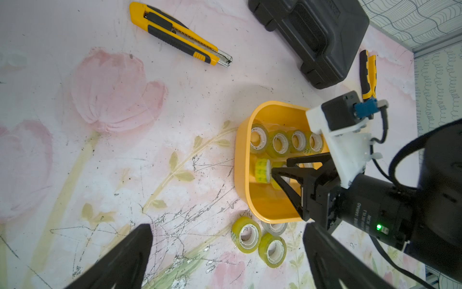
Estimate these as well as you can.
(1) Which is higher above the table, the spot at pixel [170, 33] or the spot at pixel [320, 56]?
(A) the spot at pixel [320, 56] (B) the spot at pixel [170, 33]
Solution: A
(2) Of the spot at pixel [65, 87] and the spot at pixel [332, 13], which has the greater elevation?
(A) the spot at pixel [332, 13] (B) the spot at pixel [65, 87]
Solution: A
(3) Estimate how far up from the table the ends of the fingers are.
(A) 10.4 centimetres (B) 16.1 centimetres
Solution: B
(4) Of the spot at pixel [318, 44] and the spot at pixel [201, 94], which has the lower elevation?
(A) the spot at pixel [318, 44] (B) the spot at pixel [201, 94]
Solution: B
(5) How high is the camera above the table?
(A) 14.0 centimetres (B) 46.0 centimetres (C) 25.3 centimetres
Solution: C
